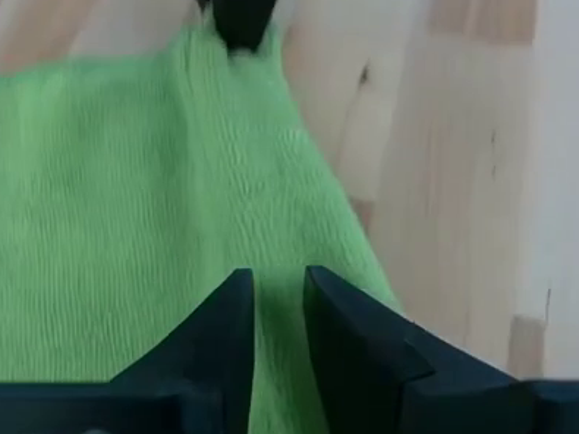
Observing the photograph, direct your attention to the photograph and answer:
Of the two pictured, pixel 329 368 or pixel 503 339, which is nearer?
pixel 329 368

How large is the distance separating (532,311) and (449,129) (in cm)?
6.3

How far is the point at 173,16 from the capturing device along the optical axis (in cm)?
18.9

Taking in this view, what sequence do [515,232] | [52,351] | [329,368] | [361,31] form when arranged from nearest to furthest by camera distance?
[329,368]
[52,351]
[515,232]
[361,31]

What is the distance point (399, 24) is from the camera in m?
0.19

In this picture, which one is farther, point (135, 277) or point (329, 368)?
point (135, 277)

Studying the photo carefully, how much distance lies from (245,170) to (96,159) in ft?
0.18

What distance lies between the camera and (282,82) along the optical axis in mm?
166

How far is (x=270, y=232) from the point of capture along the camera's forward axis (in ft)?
0.45

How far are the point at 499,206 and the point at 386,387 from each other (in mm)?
113

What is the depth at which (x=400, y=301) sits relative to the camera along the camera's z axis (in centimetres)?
14.8

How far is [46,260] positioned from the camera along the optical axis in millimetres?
145

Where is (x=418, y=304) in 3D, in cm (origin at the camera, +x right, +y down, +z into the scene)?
(3.8, 2.6, 14.8)

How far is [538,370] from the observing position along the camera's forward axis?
142mm

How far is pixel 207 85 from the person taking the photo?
161 mm

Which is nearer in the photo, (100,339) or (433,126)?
(100,339)

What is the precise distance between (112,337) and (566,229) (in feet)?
0.47

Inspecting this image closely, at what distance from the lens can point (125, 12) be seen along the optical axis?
19.1cm

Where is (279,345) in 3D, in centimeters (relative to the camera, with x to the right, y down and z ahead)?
(-0.3, 3.3, 12.4)

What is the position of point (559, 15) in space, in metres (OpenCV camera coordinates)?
(0.099, -0.075, 0.186)

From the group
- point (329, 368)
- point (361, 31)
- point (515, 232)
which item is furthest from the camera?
point (361, 31)

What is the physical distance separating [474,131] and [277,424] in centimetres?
11.5

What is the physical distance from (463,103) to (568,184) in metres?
0.04
